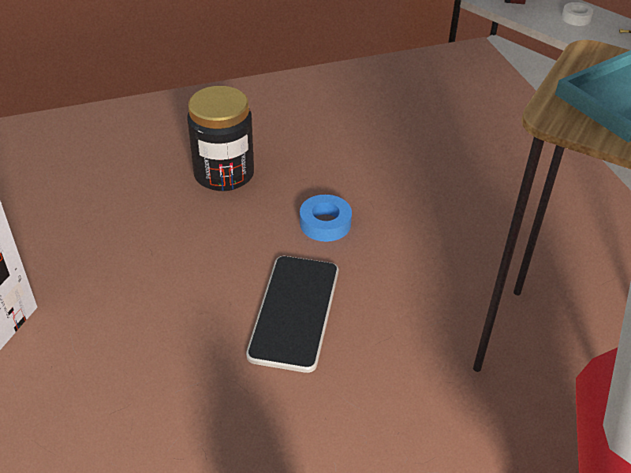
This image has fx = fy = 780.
Input: For this image, determine the depth of the jar near (221, 138).
(A) 44.4 cm (B) 89.6 cm
Output: (B)
Input: How much farther off is the point at (354, 108) than the phone near (293, 314)?
(A) 13.1 cm (B) 28.0 cm
Output: (B)
Input: The point at (285, 336) and the point at (141, 140): which one is nearer to the camera?
(A) the point at (285, 336) (B) the point at (141, 140)
Output: (A)
Input: which is deeper the point at (226, 187) or the point at (586, 330)
(A) the point at (226, 187) (B) the point at (586, 330)
Output: (A)
